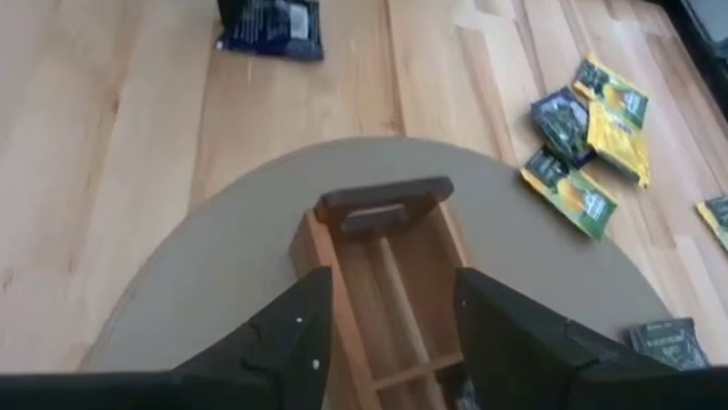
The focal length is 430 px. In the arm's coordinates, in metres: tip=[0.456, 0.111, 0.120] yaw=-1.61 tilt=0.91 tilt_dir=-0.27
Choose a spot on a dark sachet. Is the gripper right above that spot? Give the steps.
Dark sachet: at (277, 27)
Spot straight below the gripper: (308, 369)
Gap right in the picture: about -0.039 m
Gap up in the picture: about 0.233 m
Picture right, in the arm's axes = (cos(yaw), sin(yaw)) = (cos(-1.61), sin(-1.61)) = (-0.039, -0.999)
Picture up, in the arm's axes = (-sin(yaw), cos(yaw)) = (0.999, -0.039)
Move = gap right * picture right + gap up * picture up = -0.039 * (-0.039, -0.999) + 0.233 * (0.999, -0.039) = (0.234, 0.030) m
Goal = tip + move = (0.456, 0.111) + (0.234, 0.030) = (0.690, 0.141) m
Length of the move = sqrt(0.234^2 + 0.030^2) = 0.236 m
Lined up (within 0.02 m)? 0.236 >= 0.02, so no
